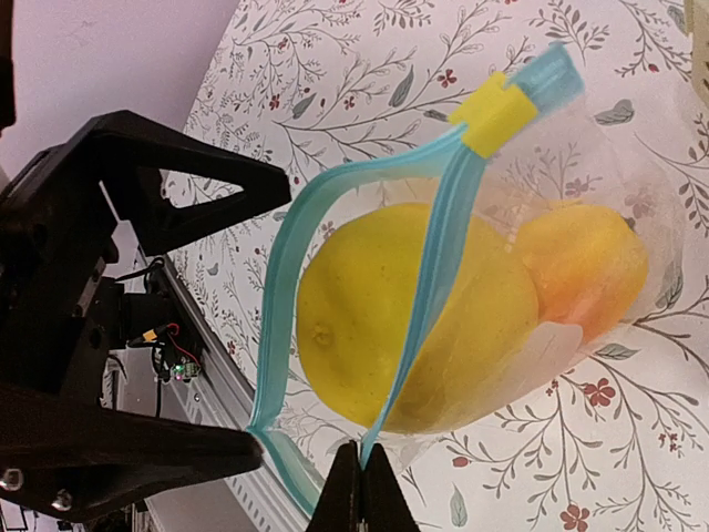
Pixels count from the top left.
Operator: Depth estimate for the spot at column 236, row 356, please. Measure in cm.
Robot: 35.8 cm from the camera.
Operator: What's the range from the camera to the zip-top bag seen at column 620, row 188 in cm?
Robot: It's roughly 15.5 cm from the lens.
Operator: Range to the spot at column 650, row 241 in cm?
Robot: Looks like 14.4 cm.
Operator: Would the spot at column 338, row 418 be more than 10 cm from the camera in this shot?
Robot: Yes.
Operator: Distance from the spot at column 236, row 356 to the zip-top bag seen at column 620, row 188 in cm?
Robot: Estimated: 34.8 cm.
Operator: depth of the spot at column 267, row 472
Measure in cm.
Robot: The camera is 31.4 cm from the spot at column 267, row 472.
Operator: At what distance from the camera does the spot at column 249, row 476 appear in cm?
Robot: Estimated at 33.0 cm.
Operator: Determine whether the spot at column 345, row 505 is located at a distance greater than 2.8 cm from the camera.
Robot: Yes.
